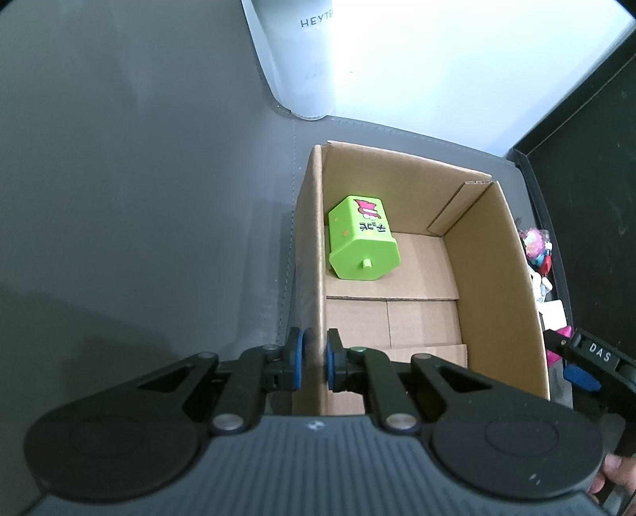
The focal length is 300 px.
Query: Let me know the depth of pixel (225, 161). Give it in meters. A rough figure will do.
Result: 0.19 m from the camera.
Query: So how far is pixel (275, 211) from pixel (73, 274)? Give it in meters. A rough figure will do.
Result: Just about 0.20 m.
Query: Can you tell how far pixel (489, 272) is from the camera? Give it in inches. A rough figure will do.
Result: I'd estimate 8 in.
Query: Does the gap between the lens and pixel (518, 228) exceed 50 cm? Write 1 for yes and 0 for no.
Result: 0
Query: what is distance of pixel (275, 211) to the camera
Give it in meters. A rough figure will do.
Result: 0.26 m, roughly.
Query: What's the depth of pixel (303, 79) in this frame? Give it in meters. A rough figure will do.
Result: Estimated at 0.26 m.
